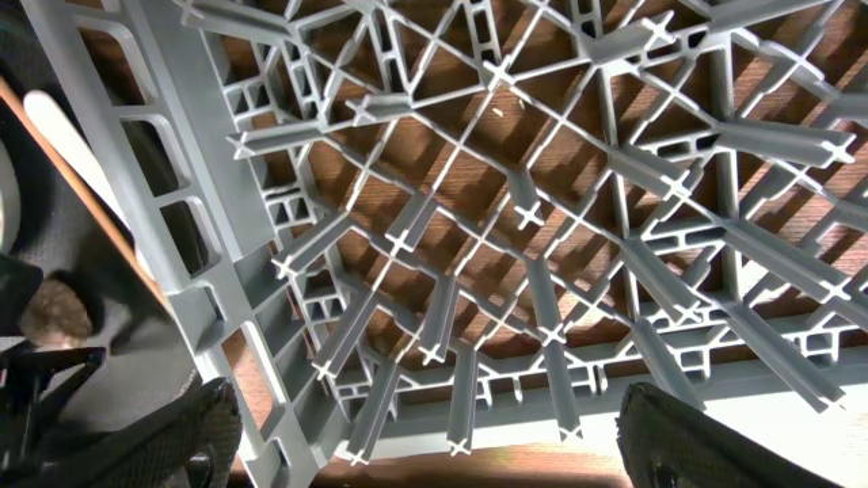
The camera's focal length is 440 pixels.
Prompt: Based on this wrist cam shot, is the thin wooden chopstick seen at 79,187 left of where the TCP is now?
Response: Yes.

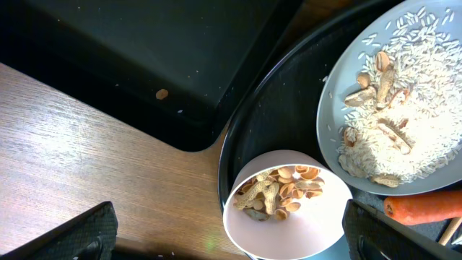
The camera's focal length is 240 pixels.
Prompt: Based on this wrist cam shot, is the carrot seen at 434,206 left of where the TCP is now?
Response: No.

